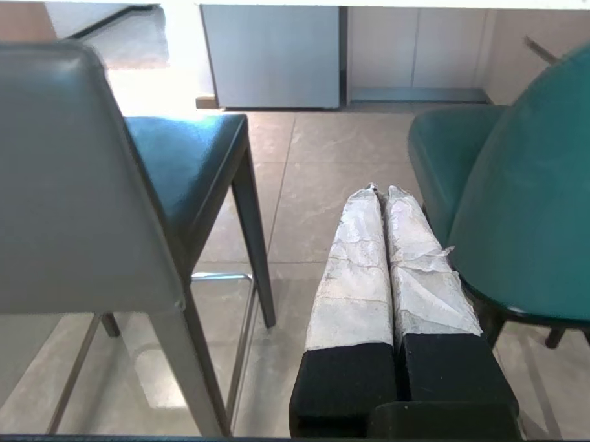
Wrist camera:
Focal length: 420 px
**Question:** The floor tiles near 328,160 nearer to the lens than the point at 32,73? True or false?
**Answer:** false

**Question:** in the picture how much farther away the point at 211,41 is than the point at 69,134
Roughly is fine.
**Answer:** 64 inches

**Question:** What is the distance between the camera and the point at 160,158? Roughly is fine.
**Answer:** 24 inches

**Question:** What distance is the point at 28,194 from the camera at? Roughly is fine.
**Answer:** 14 inches

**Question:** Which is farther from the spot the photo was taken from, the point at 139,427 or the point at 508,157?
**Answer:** the point at 139,427

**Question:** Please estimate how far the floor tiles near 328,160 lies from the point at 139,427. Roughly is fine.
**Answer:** 46 inches

